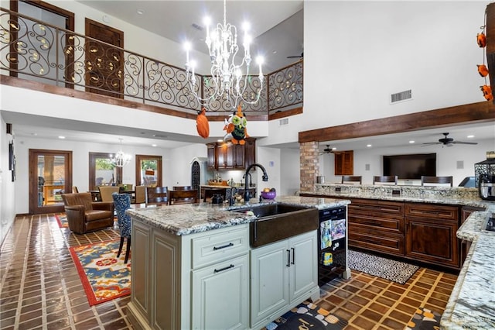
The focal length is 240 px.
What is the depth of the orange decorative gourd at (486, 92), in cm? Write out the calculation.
Endpoints: (484, 84), (489, 100)
True size ≈ 14.5 cm
Size in pixels = √((489 − 484)² + (100 − 84)²) = 17 px
Depth = focal length × true size / size in pixels = 240 × 14.5 / 17 = 204.7 cm
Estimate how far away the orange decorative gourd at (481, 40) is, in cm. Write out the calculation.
Endpoints: (481, 32), (482, 48)
True size ≈ 10.0 cm
Size in pixels = √((482 − 481)² + (48 − 32)²) = 16 px
Depth = focal length × true size / size in pixels = 240 × 10.0 / 16 = 150.0 cm
